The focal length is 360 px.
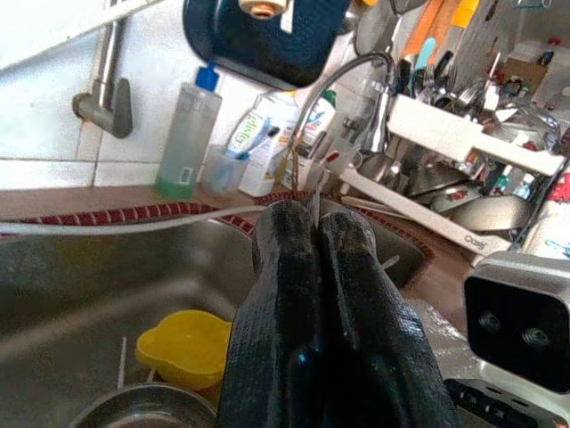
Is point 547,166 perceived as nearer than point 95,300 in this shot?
No

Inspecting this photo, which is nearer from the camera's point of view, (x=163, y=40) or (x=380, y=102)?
(x=163, y=40)

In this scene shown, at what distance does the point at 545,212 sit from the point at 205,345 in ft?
2.706

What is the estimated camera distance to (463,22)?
38.68 inches

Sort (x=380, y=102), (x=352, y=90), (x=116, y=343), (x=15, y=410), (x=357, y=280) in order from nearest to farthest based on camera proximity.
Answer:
1. (x=357, y=280)
2. (x=15, y=410)
3. (x=116, y=343)
4. (x=380, y=102)
5. (x=352, y=90)

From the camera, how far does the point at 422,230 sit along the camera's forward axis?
981 mm

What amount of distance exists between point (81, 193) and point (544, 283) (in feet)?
1.579

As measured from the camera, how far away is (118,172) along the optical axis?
0.503 metres

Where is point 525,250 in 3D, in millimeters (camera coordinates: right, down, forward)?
(573, 91, 863)

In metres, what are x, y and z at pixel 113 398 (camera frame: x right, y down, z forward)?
(-0.172, 0.183, 0.352)

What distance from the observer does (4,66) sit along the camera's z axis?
335 millimetres

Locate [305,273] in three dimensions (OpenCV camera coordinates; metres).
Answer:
(0.003, 0.012, 0.071)

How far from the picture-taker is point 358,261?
0.074 metres

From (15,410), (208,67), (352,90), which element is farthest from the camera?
(352,90)

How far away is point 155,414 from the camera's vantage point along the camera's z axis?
37.6 cm

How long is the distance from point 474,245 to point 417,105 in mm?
363

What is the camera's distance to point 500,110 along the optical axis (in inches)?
33.02

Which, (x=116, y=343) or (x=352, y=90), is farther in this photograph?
(x=352, y=90)

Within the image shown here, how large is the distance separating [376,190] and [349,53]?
34.1 cm

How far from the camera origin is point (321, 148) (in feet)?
2.797

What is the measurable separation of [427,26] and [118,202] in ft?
3.353

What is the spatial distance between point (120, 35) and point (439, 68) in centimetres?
72.8

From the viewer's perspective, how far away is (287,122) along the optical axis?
0.665 metres
